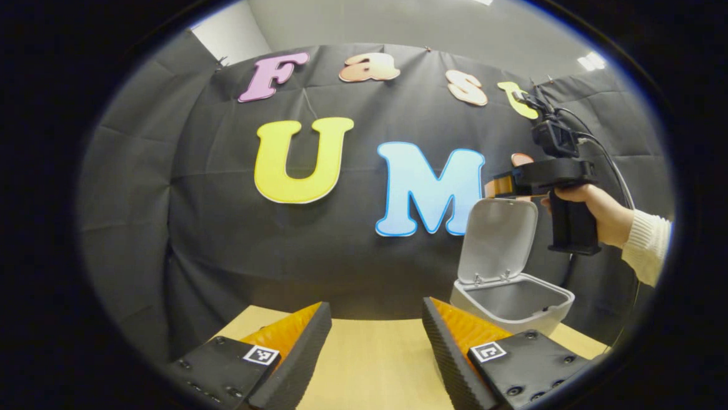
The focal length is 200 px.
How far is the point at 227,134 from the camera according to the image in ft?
2.069

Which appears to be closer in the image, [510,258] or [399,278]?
[510,258]

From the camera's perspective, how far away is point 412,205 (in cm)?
64.1

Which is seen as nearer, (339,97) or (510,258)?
(510,258)

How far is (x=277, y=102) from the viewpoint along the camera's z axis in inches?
26.01

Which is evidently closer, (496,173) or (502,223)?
(502,223)

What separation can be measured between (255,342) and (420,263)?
2.110 ft

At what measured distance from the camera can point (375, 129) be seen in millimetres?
668

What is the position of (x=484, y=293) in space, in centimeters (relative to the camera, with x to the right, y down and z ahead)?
(27.6, 22.6, 35.7)

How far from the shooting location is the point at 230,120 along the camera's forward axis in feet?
2.096

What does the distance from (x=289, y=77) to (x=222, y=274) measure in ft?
3.240

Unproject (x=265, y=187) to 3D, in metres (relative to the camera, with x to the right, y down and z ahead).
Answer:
(-0.334, -0.071, 0.619)

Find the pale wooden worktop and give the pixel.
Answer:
(375, 384)

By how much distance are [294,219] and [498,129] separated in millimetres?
945

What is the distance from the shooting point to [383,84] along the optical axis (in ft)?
2.245

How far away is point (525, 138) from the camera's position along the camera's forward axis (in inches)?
27.94

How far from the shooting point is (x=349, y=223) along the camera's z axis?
0.643 meters

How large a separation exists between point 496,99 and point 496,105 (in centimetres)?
5.6

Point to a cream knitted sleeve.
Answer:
(645, 245)

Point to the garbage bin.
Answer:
(512, 304)
